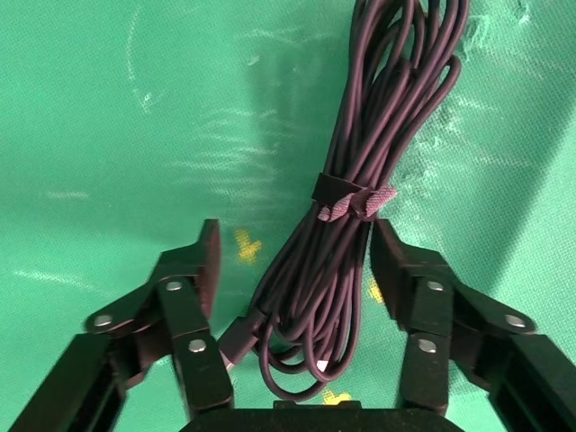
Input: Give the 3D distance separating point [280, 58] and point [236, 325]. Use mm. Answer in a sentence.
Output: I'd say 113 millimeters.
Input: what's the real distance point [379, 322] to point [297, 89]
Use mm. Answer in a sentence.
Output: It's about 109 millimeters.
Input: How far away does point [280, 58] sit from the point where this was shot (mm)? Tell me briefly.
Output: Estimated at 158 millimeters.
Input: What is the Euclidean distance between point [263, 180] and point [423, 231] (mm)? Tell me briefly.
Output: Estimated: 73 millimeters.
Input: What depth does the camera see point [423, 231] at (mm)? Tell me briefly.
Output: About 173 millimeters.
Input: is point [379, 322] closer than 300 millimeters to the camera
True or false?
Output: True.
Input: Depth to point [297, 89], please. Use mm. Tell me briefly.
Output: 160 millimeters from the camera.
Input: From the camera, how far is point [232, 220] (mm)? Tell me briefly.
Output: 171 millimeters from the camera.
